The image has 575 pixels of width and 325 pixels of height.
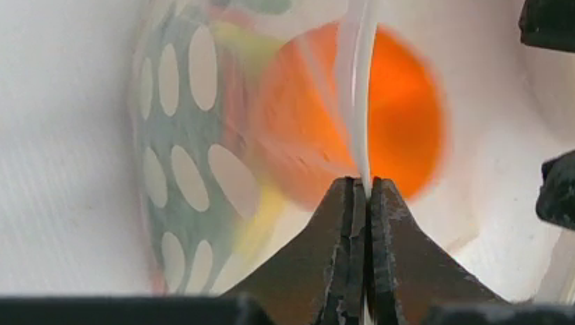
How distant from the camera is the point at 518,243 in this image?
0.388 metres

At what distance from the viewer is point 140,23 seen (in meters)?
0.366

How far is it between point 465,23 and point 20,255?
0.295m

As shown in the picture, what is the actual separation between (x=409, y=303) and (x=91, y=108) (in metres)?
0.325

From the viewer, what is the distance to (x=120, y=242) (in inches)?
14.78

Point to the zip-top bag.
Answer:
(182, 112)

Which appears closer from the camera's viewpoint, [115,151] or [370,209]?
[370,209]

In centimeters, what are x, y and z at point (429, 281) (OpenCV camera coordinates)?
(2.0, 1.7, 8.4)

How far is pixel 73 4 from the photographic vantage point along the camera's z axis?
36.7 cm

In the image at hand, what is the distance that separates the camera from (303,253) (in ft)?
0.319

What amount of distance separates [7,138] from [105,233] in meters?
0.076

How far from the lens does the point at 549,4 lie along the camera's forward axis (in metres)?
0.136

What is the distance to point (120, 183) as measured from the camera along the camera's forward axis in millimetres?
374

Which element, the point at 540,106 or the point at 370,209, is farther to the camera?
the point at 540,106

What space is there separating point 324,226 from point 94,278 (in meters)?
0.294

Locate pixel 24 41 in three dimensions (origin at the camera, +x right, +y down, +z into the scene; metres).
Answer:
(-0.149, -0.070, 0.366)

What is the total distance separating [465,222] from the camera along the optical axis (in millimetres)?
379
